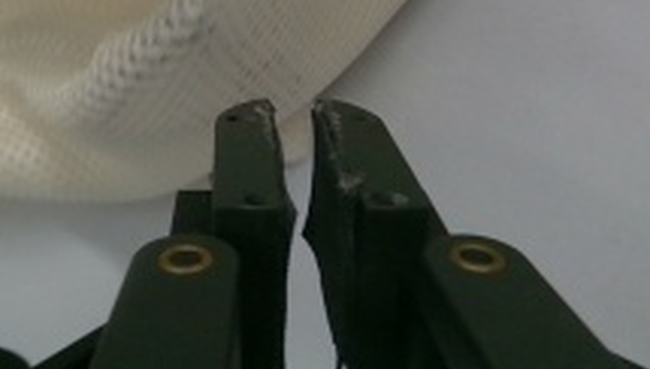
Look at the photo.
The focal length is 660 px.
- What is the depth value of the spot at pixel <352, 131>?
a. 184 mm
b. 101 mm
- b.
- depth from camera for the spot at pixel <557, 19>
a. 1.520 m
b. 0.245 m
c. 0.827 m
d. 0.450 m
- b.
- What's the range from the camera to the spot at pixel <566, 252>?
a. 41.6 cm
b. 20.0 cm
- b.
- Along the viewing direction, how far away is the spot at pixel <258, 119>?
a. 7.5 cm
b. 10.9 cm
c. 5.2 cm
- b.
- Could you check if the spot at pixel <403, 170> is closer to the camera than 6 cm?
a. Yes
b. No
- b.
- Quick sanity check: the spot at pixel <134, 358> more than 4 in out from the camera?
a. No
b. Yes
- a.
